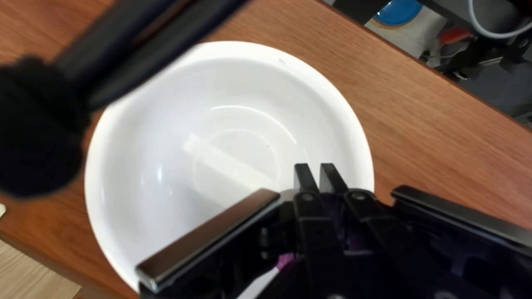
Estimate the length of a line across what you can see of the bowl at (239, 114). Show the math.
Actual size ≈ 20.1 cm
Edge pixels: (86, 202), (340, 93)
Size in pixels = √((340 − 86)² + (202 − 93)²) = 276 px
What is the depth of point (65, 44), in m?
0.272
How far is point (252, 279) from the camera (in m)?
0.114
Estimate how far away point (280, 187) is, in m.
0.284
